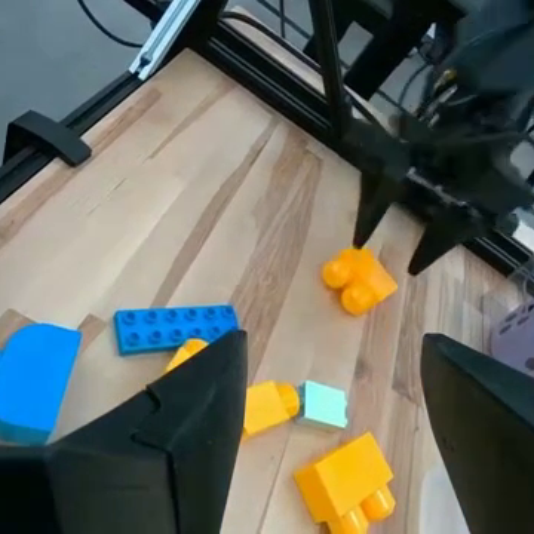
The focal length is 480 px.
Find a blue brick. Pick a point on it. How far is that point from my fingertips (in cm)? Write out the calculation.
Where the fingertips would meet: pixel (336, 351), depth ~ 10.9 cm
Blue brick: pixel (153, 328), depth ~ 35.2 cm
Ahead = object depth - fingertip depth = 35.2 - 10.9 = 24.3 cm
Right of the fingertips ~ -11.1 cm
Down from the fingertips ~ 2.5 cm
Straight-line distance = sqrt(ahead**2 + right**2 + down**2) = sqrt(24.3**2 + (-11.1)**2 + 2.5**2) = 26.8 cm
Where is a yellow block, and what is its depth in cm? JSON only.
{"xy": [341, 482], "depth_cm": 34.2}
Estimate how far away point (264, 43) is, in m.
0.669
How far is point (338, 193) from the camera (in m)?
0.589
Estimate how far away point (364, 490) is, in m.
0.348
